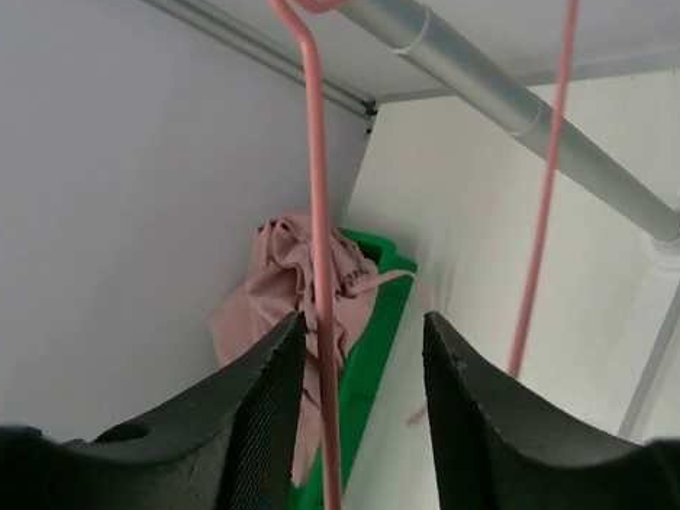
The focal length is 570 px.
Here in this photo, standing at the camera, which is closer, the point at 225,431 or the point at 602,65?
the point at 225,431

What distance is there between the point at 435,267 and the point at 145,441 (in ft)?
1.95

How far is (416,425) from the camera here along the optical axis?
60.7cm

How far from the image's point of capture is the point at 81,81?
2.244ft

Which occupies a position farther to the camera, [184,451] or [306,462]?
[306,462]

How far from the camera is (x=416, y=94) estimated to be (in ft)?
2.53

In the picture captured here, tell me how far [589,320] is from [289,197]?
1.635 ft

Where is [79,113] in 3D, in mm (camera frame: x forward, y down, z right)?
(687, -168, -309)

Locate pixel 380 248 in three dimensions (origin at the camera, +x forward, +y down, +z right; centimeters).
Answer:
(64.3, -0.7, 4.7)

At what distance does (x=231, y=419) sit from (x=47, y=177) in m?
0.69

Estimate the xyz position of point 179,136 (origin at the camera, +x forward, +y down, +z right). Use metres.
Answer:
(0.756, -0.155, -0.210)

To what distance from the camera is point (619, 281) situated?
1.534 ft

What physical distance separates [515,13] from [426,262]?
0.28 metres

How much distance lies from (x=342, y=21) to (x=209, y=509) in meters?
0.66

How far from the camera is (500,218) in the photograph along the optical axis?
59.2 cm

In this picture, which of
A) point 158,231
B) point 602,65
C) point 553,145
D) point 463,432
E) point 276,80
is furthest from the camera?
point 276,80

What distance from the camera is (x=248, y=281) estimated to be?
0.72m

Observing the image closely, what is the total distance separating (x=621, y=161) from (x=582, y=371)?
0.630 ft

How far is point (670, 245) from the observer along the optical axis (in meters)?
0.41

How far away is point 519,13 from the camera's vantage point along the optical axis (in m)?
0.52

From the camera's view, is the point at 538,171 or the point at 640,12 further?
the point at 538,171

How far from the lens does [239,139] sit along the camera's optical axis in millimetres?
803

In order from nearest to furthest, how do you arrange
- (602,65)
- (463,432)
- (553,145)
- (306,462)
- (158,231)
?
(463,432) < (553,145) < (602,65) < (306,462) < (158,231)
